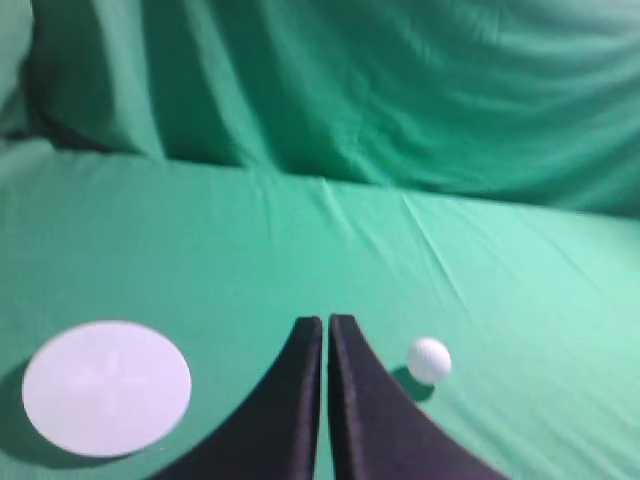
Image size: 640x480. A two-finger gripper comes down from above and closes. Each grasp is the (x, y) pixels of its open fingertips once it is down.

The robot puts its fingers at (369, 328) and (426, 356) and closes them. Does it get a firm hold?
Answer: No

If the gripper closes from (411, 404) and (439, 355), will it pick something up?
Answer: Yes

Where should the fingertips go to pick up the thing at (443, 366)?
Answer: [[392, 359], [452, 392]]

